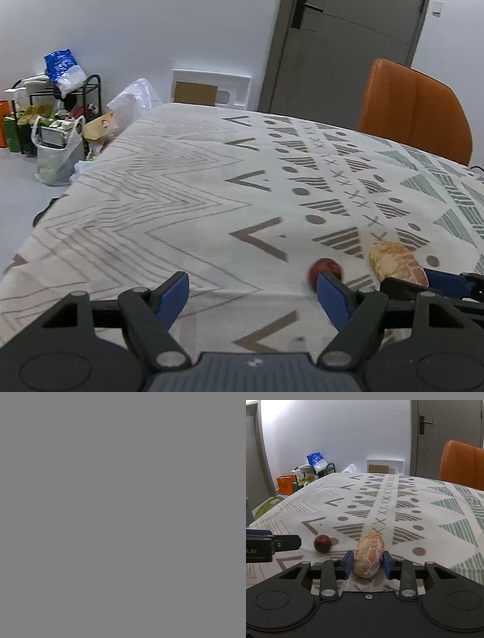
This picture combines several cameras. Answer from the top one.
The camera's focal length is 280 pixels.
Guess how far the shoe rack at 59,108 is from the lens. [m] A rough figure will do. Depth: 1.4 m.
Now find how far the shoe rack at 59,108 is from the spot at pixel 154,133. [m] A rough figure will do. Straight line: 1.5 m.
If you measured straight from the spot at pixel 311,196 to the spot at pixel 118,82 with a ruler, what would you get, in m? A rough figure will do. It's about 1.6 m.
Compute the depth difference, the spot at pixel 234,86 minus the spot at pixel 154,133. [m] A rough figure will do. The spot at pixel 234,86 is 1.2 m farther back.
Depth of the spot at pixel 37,97 from the viewer, in m? A rough figure will do. 1.4 m or so.
Give me the depth of the spot at pixel 227,267. [m] A rough figure will do. The camera is 0.2 m from the spot at pixel 227,267.
How far is the spot at pixel 311,196 from where the picture was taken, in m? A rough figure will do. That's 0.3 m.
